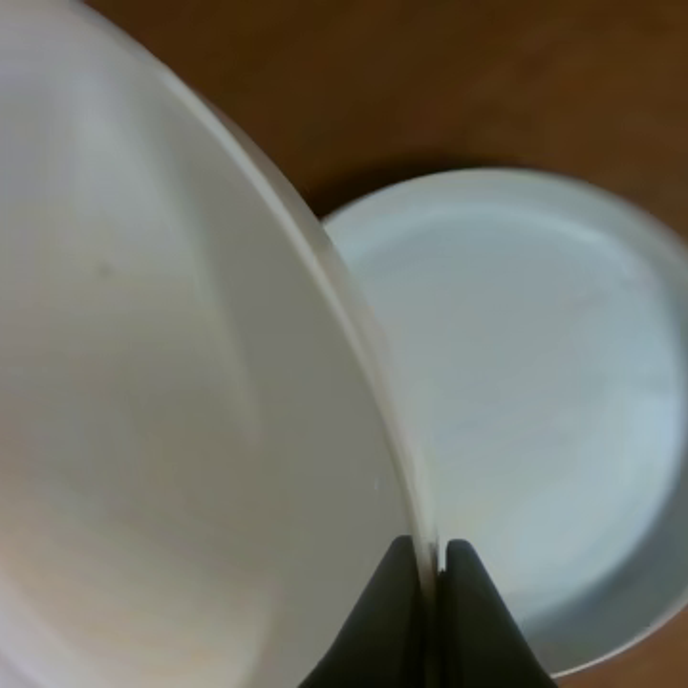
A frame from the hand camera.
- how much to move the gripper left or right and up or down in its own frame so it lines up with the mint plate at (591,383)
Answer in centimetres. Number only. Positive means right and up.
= 5.9, -3.8
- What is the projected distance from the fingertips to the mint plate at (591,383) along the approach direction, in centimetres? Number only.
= 13.2
